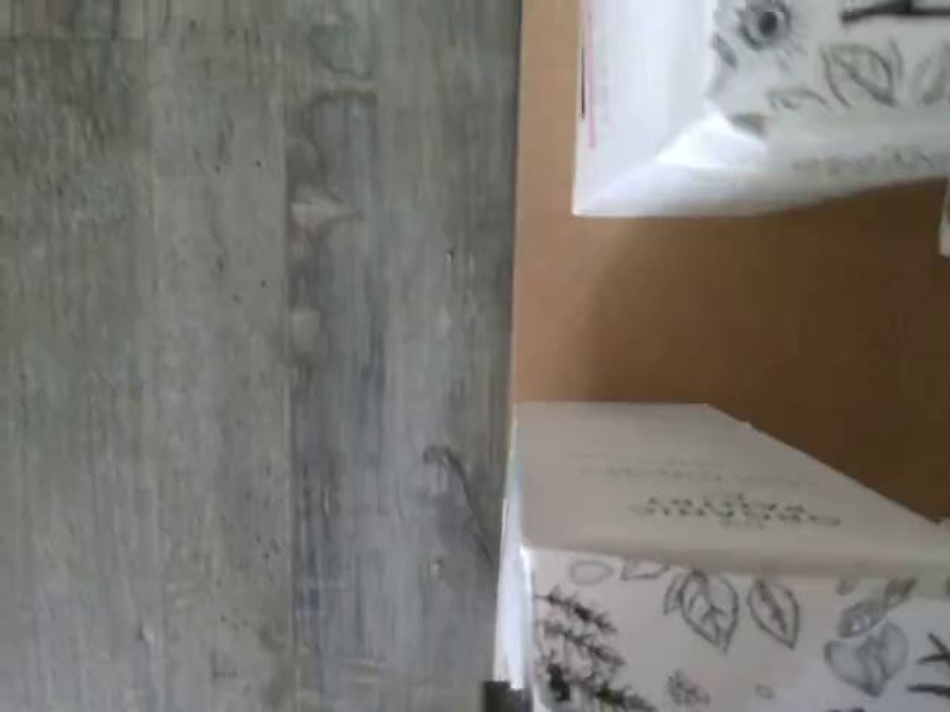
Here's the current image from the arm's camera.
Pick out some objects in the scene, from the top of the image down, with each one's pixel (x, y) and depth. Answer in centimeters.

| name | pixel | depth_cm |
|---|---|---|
| white patterned box | [686, 107] | 14.1 |
| brown cardboard sheet | [826, 330] | 31.1 |

